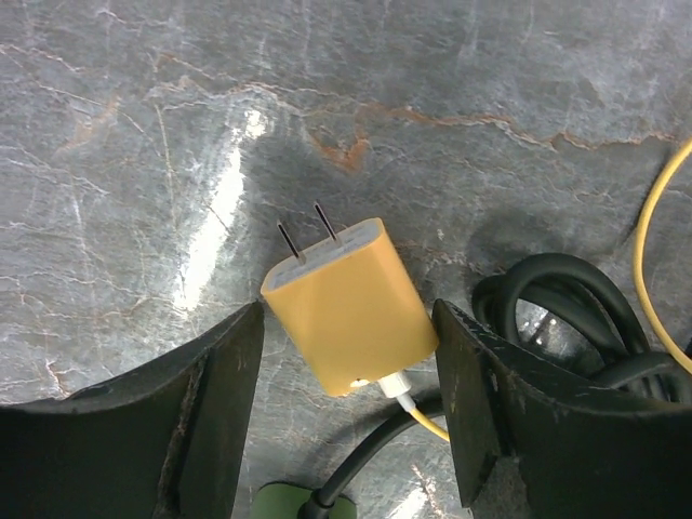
Seen from the camera, pixel column 297, row 491 lies further off than pixel column 248, row 74 by about 2.2 inches.
Seen from the camera, pixel column 408, row 489 lies further off than pixel column 247, row 411 by about 2.4 inches.
Seen from the camera, pixel column 329, row 447 lies further off than pixel column 60, row 88 by about 2.0 inches.
Pixel column 248, row 74 lies at a distance from pixel column 60, row 88 of about 2.2 inches.
Pixel column 523, row 64 and pixel column 297, row 491 are 7.2 inches apart.
